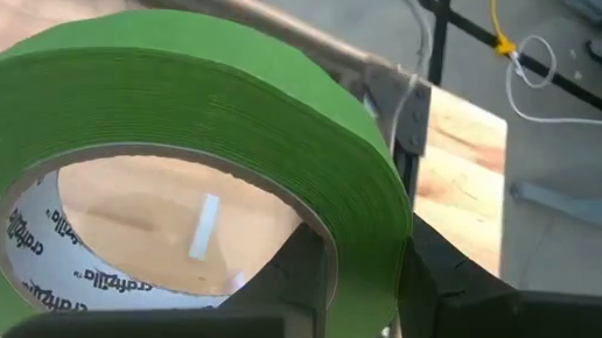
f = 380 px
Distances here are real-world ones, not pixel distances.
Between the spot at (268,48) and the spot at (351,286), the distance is 6.0 centimeters.
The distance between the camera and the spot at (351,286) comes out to 9.5 centimeters.
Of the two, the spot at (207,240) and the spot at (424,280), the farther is the spot at (207,240).
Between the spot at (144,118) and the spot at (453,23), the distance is 178.6 centimeters.
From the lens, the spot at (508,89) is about 164.9 centimeters away.
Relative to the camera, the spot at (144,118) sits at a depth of 7.2 centimeters.
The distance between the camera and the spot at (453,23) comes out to 159.9 centimeters.
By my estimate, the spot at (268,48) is 8.2 centimeters from the camera.
